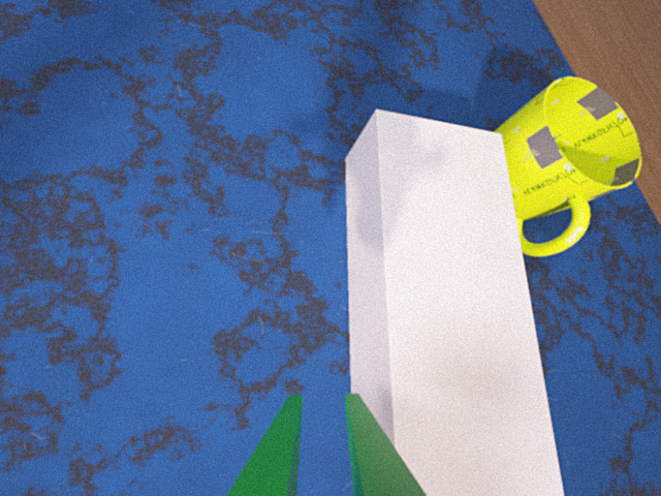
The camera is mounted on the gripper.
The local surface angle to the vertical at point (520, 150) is 1°.
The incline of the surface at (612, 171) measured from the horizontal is 90°.
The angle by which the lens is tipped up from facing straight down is 22°.
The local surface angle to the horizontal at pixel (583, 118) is 89°.
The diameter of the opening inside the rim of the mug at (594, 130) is 8.7 cm.
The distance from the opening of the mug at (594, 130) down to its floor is 8.8 cm.
